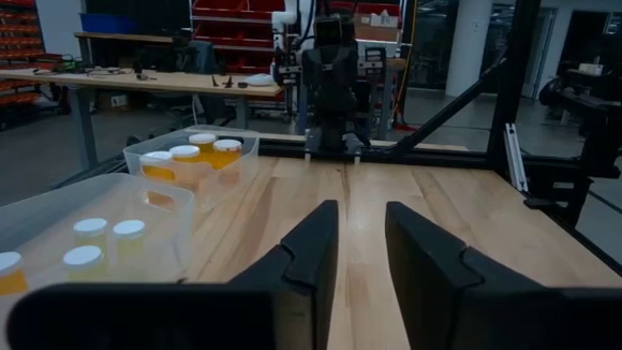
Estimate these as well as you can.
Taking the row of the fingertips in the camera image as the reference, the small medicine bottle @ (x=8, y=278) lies below it.
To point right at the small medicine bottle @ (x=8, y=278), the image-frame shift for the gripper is down.
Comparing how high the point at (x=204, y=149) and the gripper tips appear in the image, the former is higher.
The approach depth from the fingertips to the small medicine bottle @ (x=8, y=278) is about 132 mm.
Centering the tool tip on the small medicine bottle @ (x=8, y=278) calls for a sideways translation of 276 mm to the left.
